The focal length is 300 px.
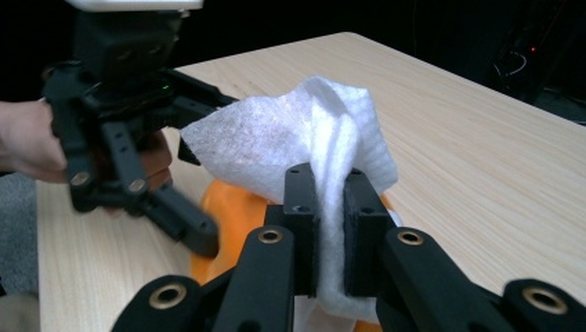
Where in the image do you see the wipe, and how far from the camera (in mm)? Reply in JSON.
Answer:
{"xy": [311, 139], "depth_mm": 104}

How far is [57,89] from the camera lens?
15.4 centimetres

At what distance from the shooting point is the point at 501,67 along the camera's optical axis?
1547mm

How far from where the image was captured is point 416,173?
31.8 cm

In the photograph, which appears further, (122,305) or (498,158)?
(498,158)

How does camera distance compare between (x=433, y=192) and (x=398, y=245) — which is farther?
(x=433, y=192)

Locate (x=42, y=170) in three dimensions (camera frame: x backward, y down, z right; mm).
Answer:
(-200, 3, -168)

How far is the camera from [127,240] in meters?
0.251

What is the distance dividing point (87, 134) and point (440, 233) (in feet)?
0.883

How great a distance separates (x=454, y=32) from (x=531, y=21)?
403mm

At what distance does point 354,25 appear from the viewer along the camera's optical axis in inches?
44.91

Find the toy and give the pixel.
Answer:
(228, 208)

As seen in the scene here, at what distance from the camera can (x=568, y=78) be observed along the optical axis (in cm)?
166.7

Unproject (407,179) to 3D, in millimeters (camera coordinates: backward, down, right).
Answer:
(-312, 14, 119)

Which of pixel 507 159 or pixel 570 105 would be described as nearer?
pixel 507 159

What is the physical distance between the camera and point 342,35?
2.158 ft

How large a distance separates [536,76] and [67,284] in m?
1.996

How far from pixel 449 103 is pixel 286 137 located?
1.342 feet

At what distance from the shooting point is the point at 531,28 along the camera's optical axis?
59.04 inches
